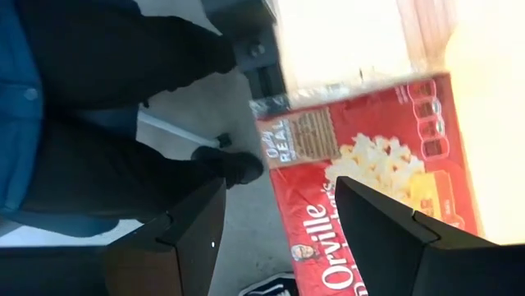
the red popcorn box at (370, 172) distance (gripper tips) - 0.072 metres.
